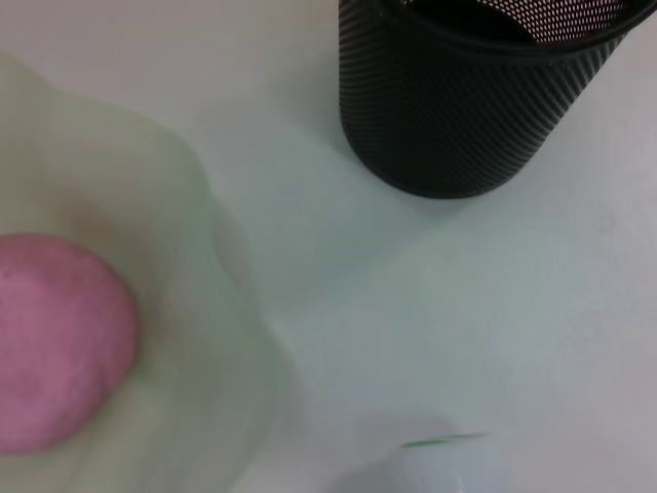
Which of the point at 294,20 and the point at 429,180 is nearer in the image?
the point at 429,180

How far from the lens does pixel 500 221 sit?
0.231 m

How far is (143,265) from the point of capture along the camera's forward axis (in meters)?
0.212

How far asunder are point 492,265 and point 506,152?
0.047m

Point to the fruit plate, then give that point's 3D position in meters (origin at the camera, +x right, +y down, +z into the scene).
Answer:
[185, 258], at (-0.042, 0.003, 0.194)

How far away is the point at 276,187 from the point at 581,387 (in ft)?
0.424

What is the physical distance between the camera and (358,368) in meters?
0.220

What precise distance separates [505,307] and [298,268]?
7.5 centimetres

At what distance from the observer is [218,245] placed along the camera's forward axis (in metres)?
0.233

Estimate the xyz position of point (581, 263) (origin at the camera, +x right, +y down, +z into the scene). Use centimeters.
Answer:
(9.3, 0.5, 22.6)

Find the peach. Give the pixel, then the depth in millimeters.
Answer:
(56, 338), 175 millimeters

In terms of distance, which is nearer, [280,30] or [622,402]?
[622,402]

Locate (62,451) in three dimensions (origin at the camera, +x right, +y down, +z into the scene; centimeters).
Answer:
(-8.9, 6.9, 21.6)

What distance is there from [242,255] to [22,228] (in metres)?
0.080

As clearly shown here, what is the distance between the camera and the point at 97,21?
257 mm

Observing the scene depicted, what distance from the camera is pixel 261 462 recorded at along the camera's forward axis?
0.703 feet

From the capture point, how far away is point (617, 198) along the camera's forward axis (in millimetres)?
231

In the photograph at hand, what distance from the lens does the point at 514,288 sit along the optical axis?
22.5 cm

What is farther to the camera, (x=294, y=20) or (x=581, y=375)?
(x=294, y=20)
